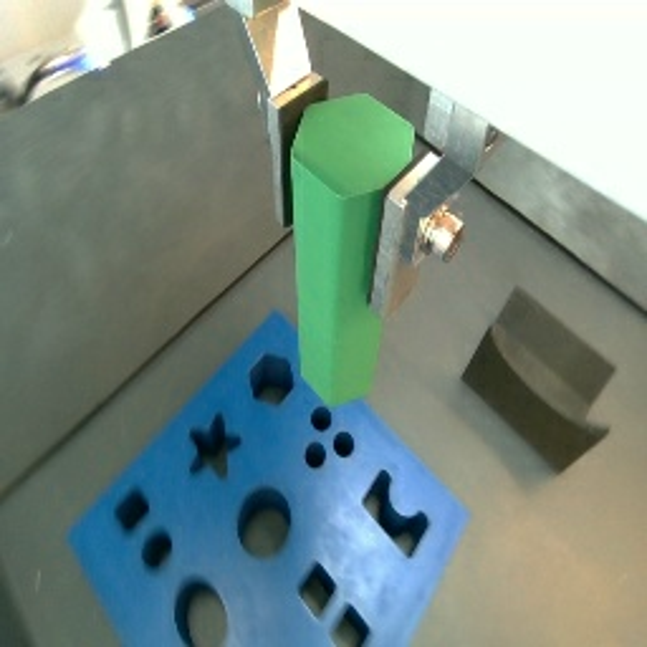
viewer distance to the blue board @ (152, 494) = 316 mm
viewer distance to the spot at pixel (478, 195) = 578 mm
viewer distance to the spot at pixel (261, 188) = 480 mm
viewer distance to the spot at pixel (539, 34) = 62 mm
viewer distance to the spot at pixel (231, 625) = 280 mm
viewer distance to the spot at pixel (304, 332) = 176 mm
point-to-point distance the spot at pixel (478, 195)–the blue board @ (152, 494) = 515 mm
